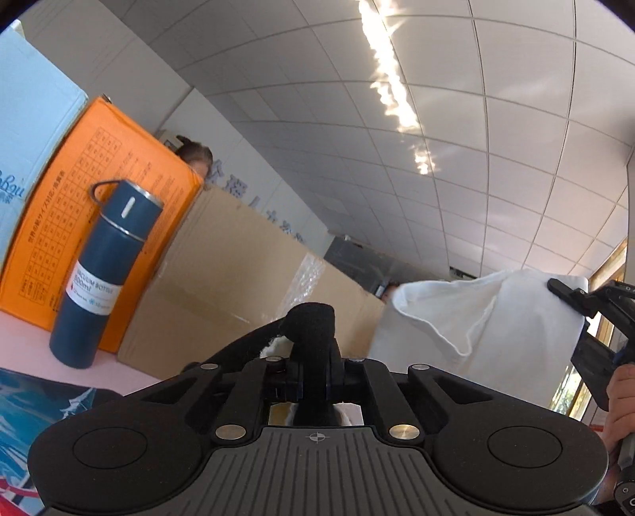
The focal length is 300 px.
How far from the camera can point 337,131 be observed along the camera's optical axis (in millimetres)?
2925

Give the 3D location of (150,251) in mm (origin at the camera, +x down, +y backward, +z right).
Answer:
(-29, -338, -217)

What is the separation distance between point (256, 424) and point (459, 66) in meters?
2.123

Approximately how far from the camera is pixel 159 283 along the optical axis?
0.340 metres

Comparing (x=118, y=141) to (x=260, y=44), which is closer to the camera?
(x=118, y=141)

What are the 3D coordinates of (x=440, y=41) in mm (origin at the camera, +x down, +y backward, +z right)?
(-1434, -1296, 750)

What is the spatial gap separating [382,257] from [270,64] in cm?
453.8

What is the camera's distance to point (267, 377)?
0.092 m

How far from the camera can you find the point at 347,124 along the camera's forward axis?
270.8 centimetres

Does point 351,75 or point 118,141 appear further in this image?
point 351,75

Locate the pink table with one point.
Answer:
(28, 349)

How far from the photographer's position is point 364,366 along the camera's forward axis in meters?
0.098

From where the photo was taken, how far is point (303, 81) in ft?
7.675

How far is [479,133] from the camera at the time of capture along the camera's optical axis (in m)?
1.867

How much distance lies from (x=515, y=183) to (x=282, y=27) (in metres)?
2.350

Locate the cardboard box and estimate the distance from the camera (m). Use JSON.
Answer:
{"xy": [222, 278], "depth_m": 0.384}

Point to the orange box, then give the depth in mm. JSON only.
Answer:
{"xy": [79, 206], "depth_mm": 251}

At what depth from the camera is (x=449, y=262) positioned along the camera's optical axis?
4628 mm

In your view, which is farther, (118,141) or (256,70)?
(256,70)

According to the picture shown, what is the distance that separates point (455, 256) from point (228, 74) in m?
4.033

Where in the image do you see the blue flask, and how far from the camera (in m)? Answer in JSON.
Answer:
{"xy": [105, 273], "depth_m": 0.252}

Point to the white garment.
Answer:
[476, 317]
